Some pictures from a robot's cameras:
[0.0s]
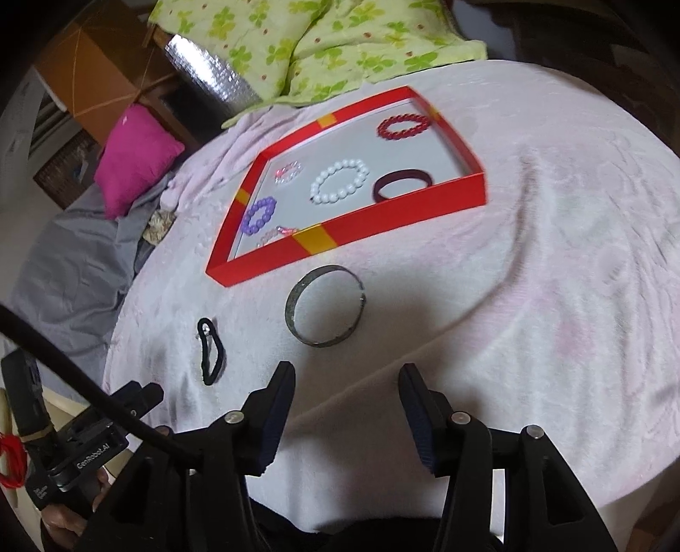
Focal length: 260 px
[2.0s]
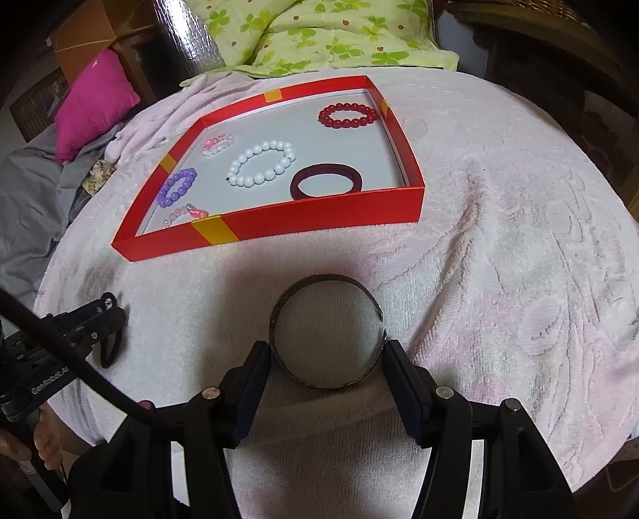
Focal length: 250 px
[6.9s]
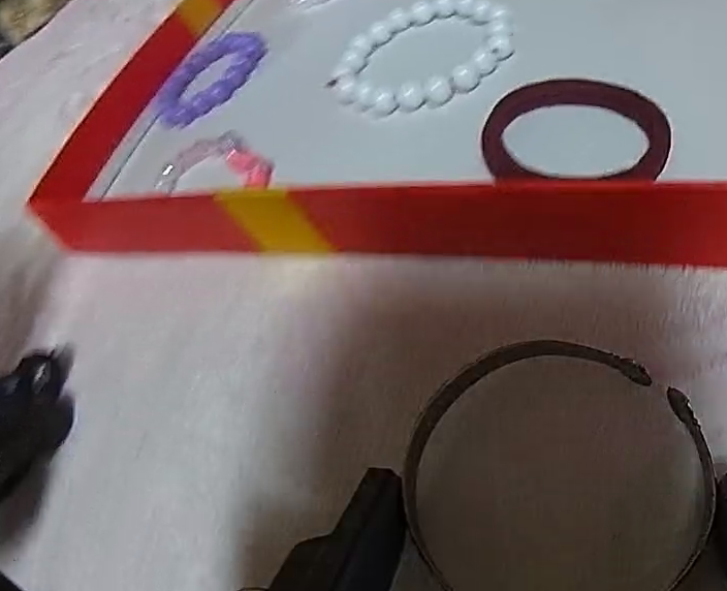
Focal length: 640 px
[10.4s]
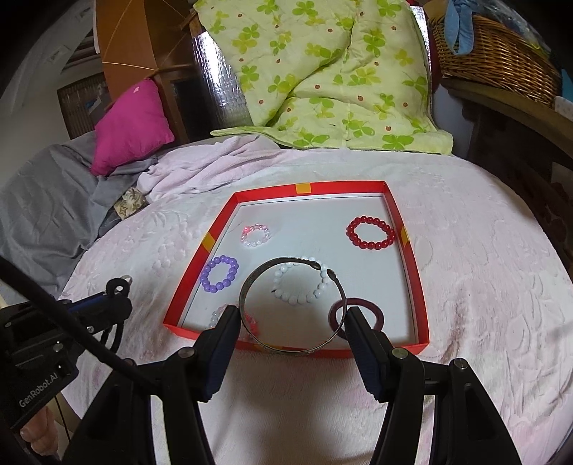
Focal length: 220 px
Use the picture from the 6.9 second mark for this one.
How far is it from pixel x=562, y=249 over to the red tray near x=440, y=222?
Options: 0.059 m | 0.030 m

0.030 m

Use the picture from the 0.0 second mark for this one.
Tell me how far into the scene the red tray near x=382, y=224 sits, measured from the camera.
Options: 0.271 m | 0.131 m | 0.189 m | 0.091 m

0.189 m

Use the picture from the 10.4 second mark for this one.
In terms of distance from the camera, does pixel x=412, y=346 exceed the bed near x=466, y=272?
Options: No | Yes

No

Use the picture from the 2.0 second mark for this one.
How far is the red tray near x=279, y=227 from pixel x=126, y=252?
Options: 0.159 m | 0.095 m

0.159 m

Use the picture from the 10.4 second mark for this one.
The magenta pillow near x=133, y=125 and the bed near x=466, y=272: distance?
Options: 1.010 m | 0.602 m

1.010 m

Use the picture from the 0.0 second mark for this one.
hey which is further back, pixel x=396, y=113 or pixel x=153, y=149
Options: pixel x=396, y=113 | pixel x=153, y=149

pixel x=153, y=149

